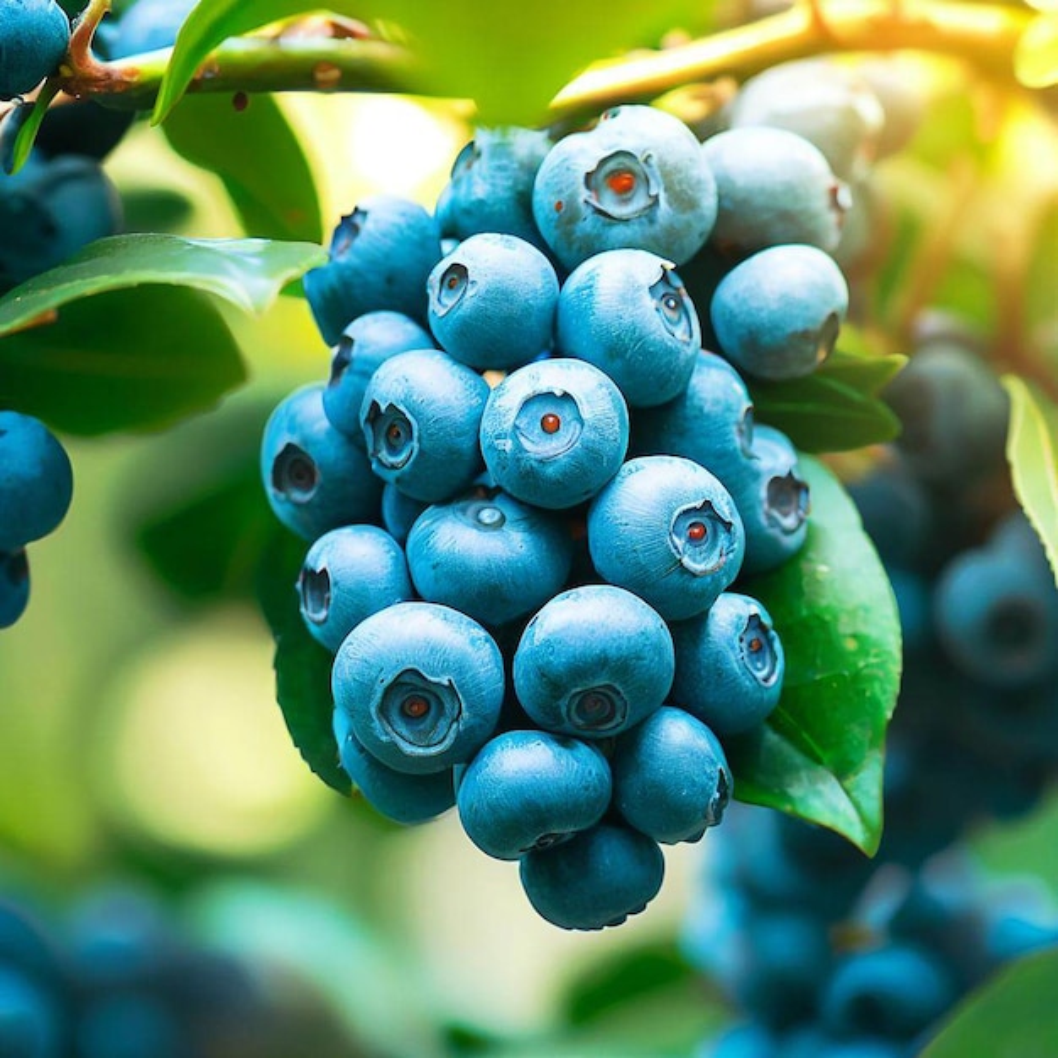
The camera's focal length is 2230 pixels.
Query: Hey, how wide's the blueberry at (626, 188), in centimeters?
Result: 1.6 cm
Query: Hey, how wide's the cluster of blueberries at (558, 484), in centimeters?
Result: 4.7 cm
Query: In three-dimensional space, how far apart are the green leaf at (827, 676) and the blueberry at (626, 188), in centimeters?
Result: 4.8 cm
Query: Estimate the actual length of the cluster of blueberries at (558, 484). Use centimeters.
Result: 6.9 cm
